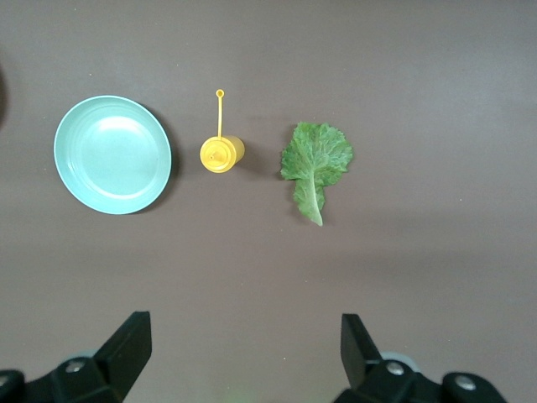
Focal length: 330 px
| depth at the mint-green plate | 55.9cm |
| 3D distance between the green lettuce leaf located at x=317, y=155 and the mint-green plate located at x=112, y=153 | 35.2cm |
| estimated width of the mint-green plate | 19.8cm |
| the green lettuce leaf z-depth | 54.6cm |
